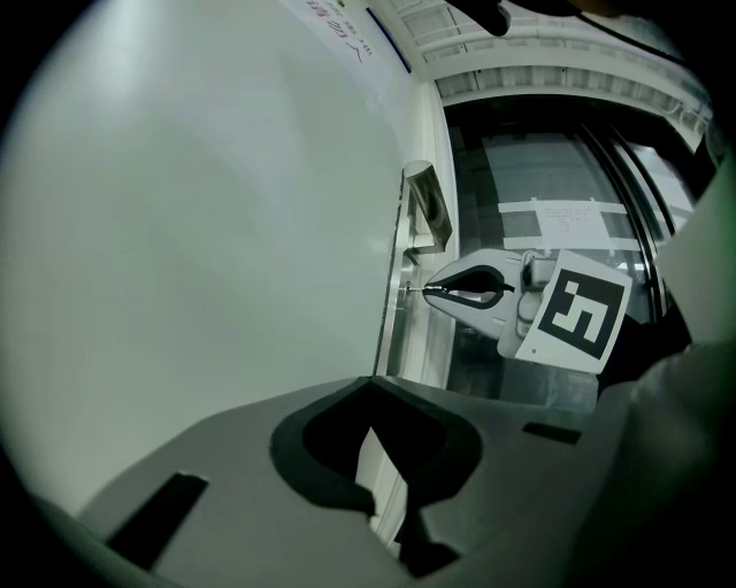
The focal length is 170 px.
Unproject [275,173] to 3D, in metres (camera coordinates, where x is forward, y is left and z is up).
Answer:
(0.089, 0.058, 0.075)

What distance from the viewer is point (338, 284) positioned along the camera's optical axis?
14.3 centimetres

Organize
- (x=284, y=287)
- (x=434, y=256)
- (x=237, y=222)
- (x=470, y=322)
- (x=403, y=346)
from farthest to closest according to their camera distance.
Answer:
(x=434, y=256) → (x=403, y=346) → (x=470, y=322) → (x=284, y=287) → (x=237, y=222)

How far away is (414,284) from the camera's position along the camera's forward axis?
24.8 centimetres

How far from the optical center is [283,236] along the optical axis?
0.099 meters

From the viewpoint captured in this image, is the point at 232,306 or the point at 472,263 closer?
the point at 232,306

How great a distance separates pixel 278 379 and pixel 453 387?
511mm

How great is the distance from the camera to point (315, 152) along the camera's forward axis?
11.2cm

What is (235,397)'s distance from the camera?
7.3cm

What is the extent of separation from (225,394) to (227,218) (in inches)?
3.63

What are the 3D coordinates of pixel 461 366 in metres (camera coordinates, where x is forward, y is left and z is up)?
(0.456, -0.281, -0.221)

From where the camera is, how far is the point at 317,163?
4.53 inches

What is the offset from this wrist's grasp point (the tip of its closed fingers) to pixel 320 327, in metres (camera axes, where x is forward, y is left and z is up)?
(0.018, 0.044, 0.027)

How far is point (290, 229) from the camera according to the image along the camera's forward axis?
103mm

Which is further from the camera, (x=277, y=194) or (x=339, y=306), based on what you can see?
(x=339, y=306)

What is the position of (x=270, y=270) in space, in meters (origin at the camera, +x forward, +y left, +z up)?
(0.094, 0.057, 0.013)

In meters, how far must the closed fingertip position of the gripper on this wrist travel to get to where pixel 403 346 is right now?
0.131

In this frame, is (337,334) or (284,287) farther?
(337,334)

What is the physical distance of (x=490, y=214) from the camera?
0.595 m

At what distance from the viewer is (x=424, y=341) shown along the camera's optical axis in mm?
253

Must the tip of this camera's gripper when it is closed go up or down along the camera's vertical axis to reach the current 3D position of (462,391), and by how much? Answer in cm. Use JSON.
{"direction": "down", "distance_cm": 23.7}

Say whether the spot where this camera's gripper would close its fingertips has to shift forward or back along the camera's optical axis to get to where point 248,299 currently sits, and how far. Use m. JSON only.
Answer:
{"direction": "back", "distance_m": 0.027}

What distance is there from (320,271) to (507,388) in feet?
2.197

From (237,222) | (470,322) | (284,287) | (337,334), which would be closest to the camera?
(237,222)

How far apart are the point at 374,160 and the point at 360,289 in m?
0.161

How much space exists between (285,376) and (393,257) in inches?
7.08

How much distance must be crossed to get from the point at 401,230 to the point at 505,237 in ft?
1.963
